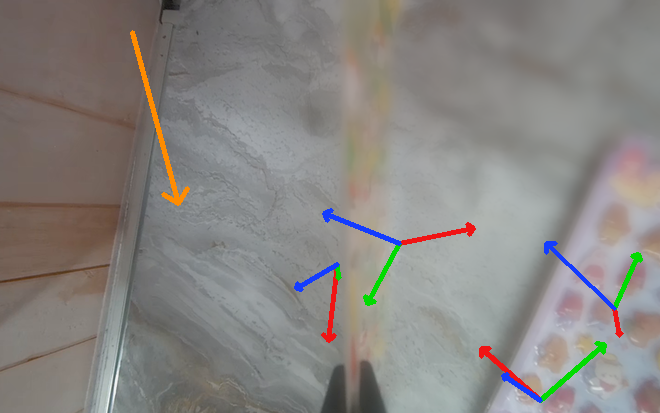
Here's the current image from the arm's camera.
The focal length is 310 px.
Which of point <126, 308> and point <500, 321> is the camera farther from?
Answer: point <126, 308>
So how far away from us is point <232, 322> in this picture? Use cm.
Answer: Around 21.9 cm.
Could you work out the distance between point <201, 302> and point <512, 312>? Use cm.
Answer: The distance is about 19.8 cm.
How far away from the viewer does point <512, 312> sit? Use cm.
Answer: Estimated at 16.2 cm.
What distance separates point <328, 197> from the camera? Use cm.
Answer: Looks like 19.7 cm.
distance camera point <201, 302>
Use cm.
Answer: 22.7 cm from the camera.
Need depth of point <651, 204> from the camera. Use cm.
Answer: The depth is 14.1 cm.
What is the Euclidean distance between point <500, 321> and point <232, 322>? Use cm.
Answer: They're about 16.7 cm apart.
